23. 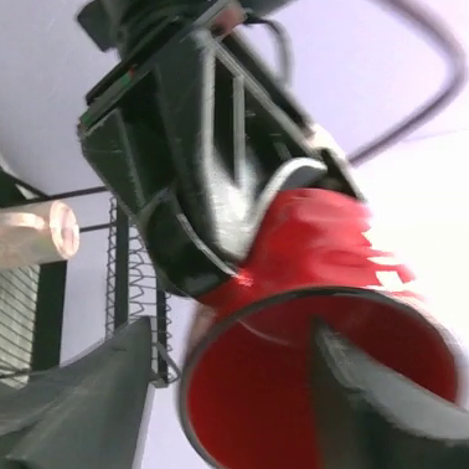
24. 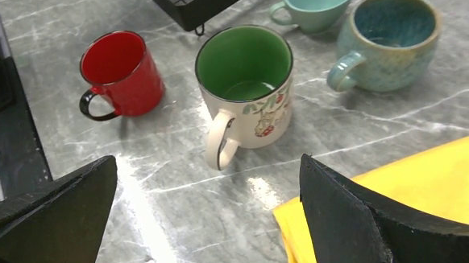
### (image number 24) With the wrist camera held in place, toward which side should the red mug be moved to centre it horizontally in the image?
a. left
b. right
b. right

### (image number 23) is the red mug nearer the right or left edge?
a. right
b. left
a. right

